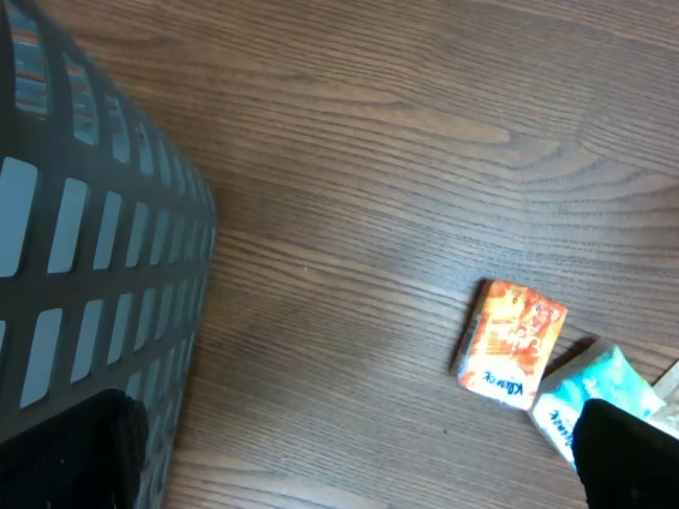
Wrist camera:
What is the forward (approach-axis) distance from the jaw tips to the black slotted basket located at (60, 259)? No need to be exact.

44 millimeters

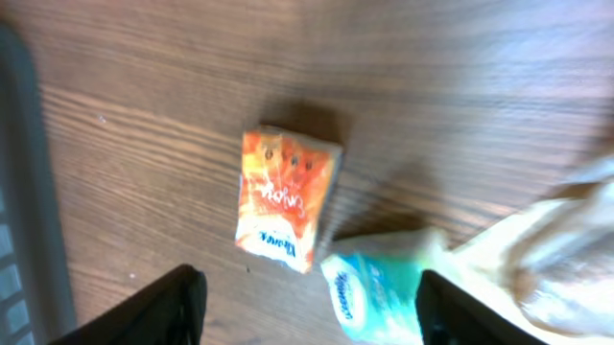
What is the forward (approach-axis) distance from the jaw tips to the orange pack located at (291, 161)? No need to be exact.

79 millimeters

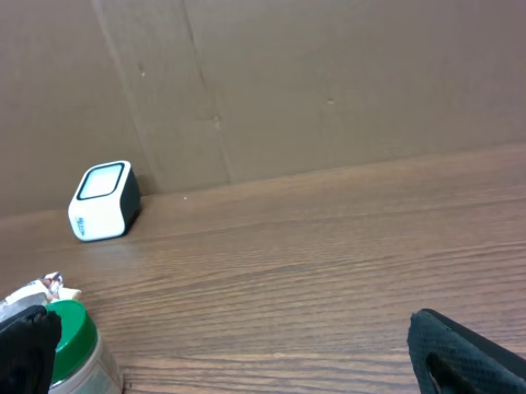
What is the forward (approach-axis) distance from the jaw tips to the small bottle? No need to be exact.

108 millimeters

